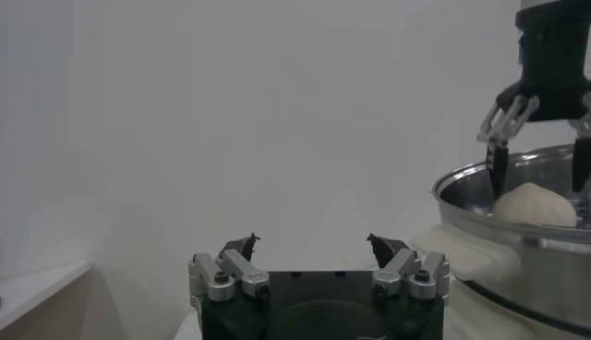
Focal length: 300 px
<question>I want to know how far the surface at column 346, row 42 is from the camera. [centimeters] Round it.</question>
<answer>It's 57 centimeters away.</answer>
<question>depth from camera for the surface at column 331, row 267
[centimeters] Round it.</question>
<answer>It's about 66 centimeters away.</answer>
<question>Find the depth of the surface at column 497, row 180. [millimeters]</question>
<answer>I'd say 356 millimeters.</answer>
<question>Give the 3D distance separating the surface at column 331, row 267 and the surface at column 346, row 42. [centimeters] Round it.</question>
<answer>Looks like 46 centimeters.</answer>
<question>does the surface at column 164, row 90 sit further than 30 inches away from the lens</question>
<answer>no</answer>
